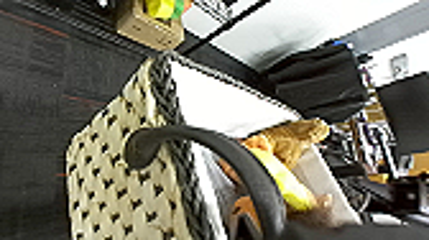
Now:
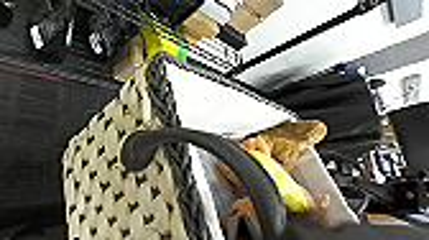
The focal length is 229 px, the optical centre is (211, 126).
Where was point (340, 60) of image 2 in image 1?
[329, 37]
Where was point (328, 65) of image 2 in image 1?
[317, 42]
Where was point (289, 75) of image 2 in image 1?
[282, 52]
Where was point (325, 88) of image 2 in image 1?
[315, 59]
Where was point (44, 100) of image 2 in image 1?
[53, 52]
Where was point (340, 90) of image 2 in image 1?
[328, 60]
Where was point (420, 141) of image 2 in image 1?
[405, 114]
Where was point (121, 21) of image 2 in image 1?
out of view
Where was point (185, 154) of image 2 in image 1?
on the gripper
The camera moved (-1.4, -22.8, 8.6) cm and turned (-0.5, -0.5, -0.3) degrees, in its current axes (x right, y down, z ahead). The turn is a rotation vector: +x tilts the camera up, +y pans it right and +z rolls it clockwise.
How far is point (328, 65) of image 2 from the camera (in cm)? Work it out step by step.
Same point in image 1: (317, 42)
Lens distortion: small
Without the rotation = (317, 42) rotated by (0.5, 0.5, 0.3) degrees = (320, 40)
Parallax in y = 40 − 65 = -25 px
Pixels from centre = 40 − 126 = -86 px
Depth = (focal length × move down − pixels from centre × move ahead) ÷ parallax = (229 × (-22.8) − (-86) × 8.6) ÷ (-25) = (-5221.2 − (-739.6)) ÷ (-25) = -4481.6 ÷ (-25) = 179.3 cm
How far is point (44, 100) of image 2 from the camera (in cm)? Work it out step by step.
Same point in image 1: (53, 52)
Lens distortion: small
Without the rotation = (53, 52) rotated by (0.5, 0.5, 0.3) degrees = (56, 49)
Parallax in y = 49 − 100 = -51 px
Pixels from centre = 49 − 126 = -77 px
Depth = (focal length × move down − pixels from centre × move ahead) ÷ parallax = (229 × (-22.8) − (-77) × 8.6) ÷ (-51) = (-5221.2 − (-662.2)) ÷ (-51) = -4559 ÷ (-51) = 89.4 cm
